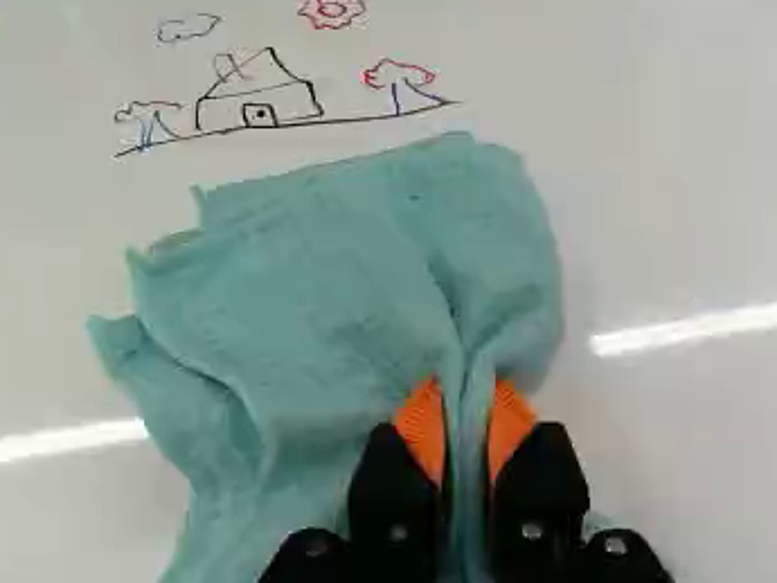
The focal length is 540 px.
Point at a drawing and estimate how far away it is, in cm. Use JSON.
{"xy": [334, 7], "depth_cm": 35.9}
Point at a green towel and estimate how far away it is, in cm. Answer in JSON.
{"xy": [329, 286], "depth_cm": 21.8}
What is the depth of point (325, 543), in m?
0.126
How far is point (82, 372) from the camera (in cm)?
22.4
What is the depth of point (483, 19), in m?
0.343
